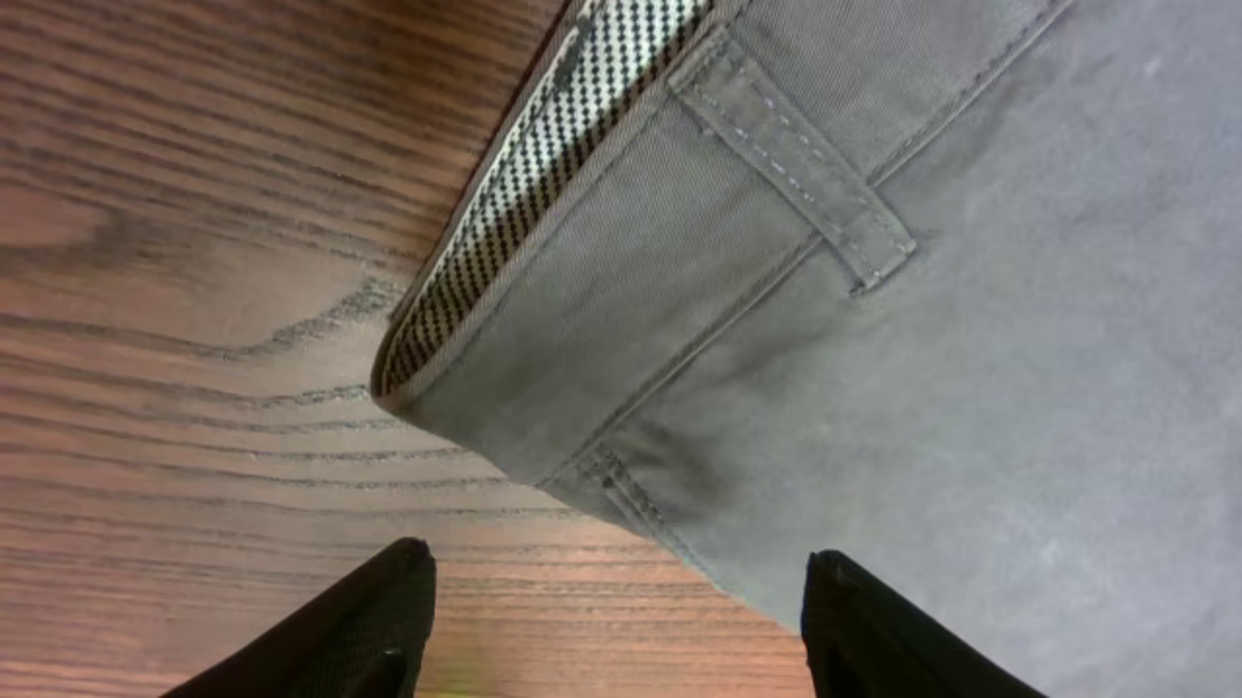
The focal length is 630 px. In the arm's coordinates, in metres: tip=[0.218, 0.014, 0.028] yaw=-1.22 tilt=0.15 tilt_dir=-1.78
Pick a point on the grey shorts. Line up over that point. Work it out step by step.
Grey shorts: pixel (847, 326)
Going straight down, the gripper lands at: (594, 421)
Offset right in the image ~ 0.050 m
Offset up in the image ~ 0.018 m
Image right, in the arm's axes = (cos(yaw), sin(yaw)) = (cos(-1.22), sin(-1.22)) = (0.344, -0.939)
Image up, in the arm's axes = (-sin(yaw), cos(yaw)) = (0.939, 0.344)
Move = offset right * image right + offset up * image up = 0.050 * (0.344, -0.939) + 0.018 * (0.939, 0.344) = (0.034, -0.041) m
New position = tip + move = (0.218, 0.014) + (0.034, -0.041) = (0.252, -0.027) m
Length of the move = sqrt(0.034**2 + (-0.041)**2) = 0.053 m
Lined up before moving (within 0.02 m)? 0.053 >= 0.02, so no
